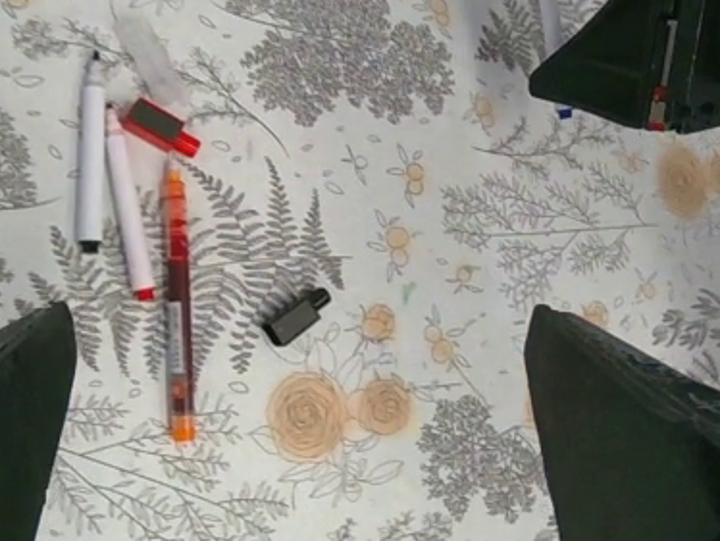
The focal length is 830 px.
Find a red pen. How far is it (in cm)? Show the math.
Location: (181, 360)
Edges: (171, 160), (184, 441)
Span in the image = √((184 - 171)² + (441 - 160)²) = 281 px
Physical span ≈ 12.0 cm
Distance = focal length × physical span / span in the image = 830 × 12.0 / 281 = 35.4 cm
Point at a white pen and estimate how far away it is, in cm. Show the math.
Location: (126, 197)
Edges: (108, 106), (145, 299)
Span in the image = √((145 - 108)² + (299 - 106)²) = 197 px
Physical span ≈ 8.4 cm
Distance = focal length × physical span / span in the image = 830 × 8.4 / 197 = 35.4 cm
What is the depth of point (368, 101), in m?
0.42
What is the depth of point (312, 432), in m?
0.38
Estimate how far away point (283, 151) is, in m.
0.39
